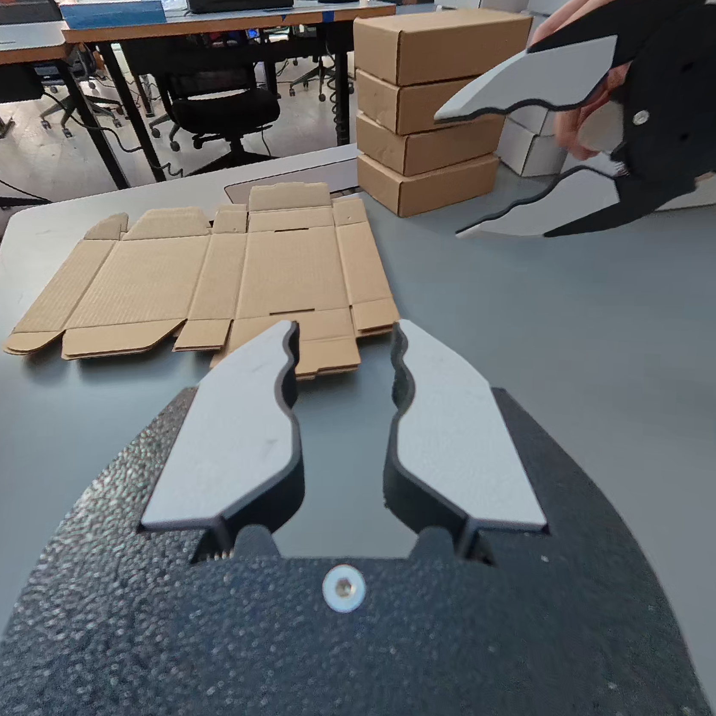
From the camera, how far is point 540,364? [m] Answer in JSON. Answer: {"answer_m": 0.27}
From the camera, how far is point 201,112? [m] Answer in JSON. Answer: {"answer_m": 1.61}
From the camera, how far is point 135,96? [m] Answer in JSON. Answer: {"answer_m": 3.34}
From the camera, how far is point 34,191? [m] Answer in JSON. Answer: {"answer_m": 2.12}
From the camera, how far is point 370,434? [m] Answer in JSON. Answer: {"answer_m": 0.23}
From the camera, how far is point 24,425? [m] Answer in JSON. Answer: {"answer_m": 0.24}
What distance separates point 80,192 from the camera? [m] Answer in JSON. Answer: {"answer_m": 2.10}
